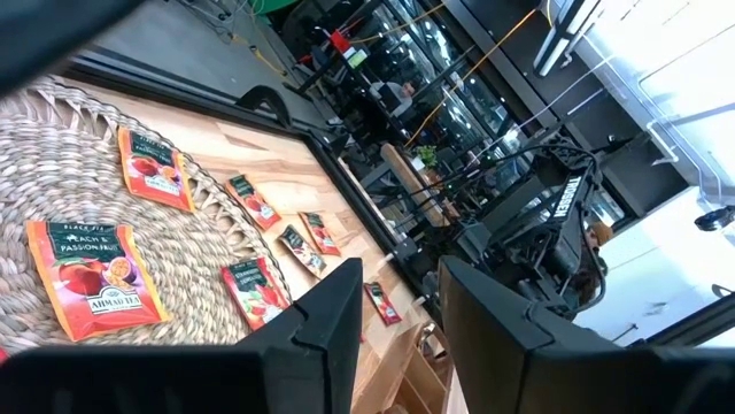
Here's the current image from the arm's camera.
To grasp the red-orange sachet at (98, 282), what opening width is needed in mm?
approx. 61 mm
